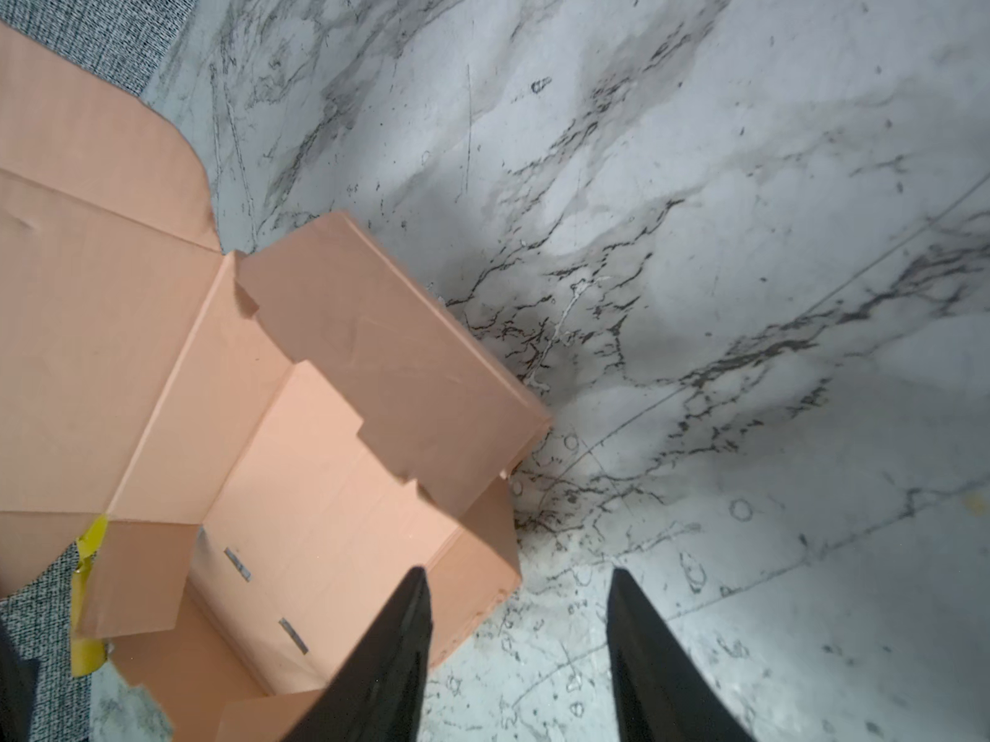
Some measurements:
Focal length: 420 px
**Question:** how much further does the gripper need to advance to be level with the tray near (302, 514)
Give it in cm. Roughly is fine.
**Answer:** roughly 7 centimetres

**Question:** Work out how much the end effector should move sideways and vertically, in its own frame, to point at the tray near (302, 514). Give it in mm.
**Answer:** 99 millimetres left; 53 millimetres down

